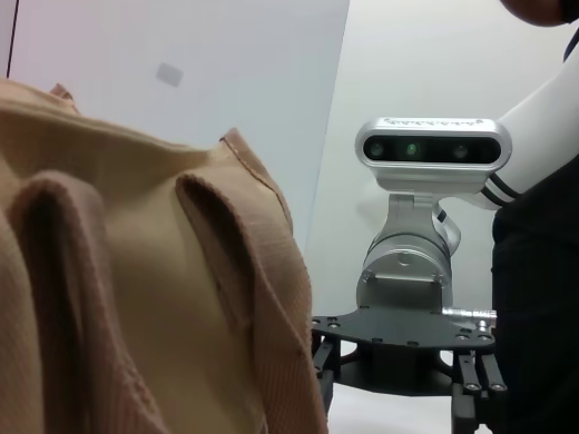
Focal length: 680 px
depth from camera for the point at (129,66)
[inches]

31.9 inches.

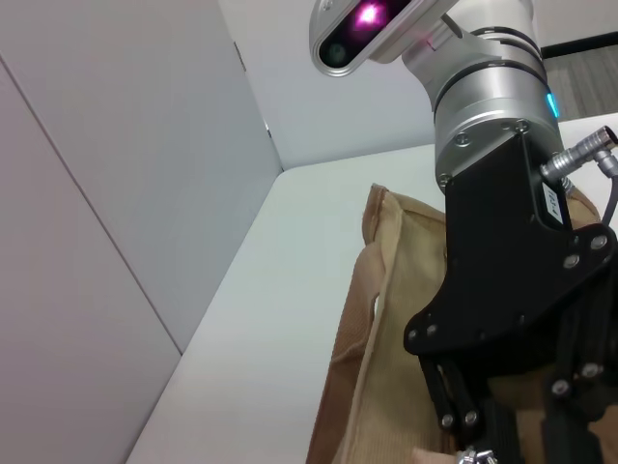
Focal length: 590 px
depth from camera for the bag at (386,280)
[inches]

12.0 inches.

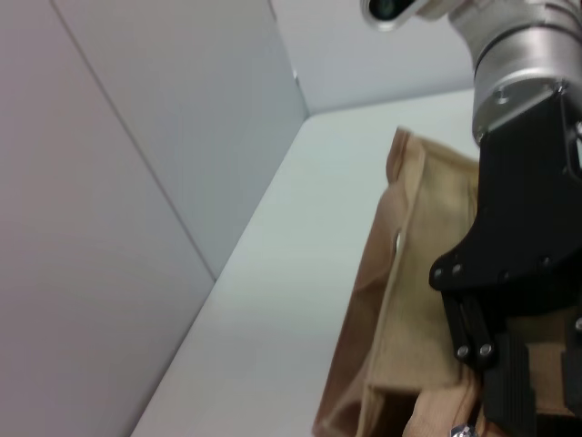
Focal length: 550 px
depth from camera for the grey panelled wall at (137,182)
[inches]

21.8 inches.

